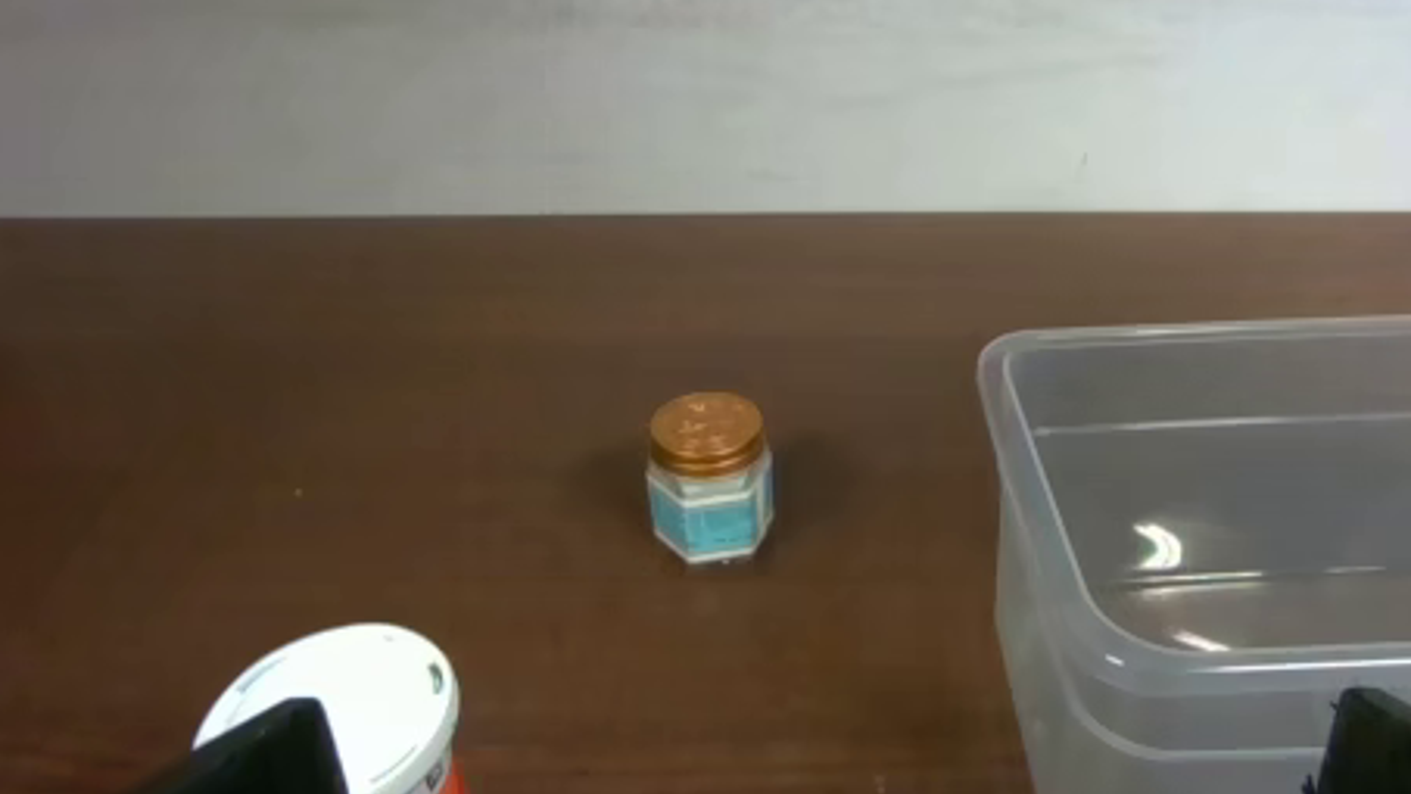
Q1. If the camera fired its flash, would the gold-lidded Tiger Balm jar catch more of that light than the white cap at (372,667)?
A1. No.

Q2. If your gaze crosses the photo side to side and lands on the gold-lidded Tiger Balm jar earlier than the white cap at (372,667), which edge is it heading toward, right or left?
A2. Left.

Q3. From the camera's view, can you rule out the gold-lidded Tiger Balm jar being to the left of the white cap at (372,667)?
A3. Yes.

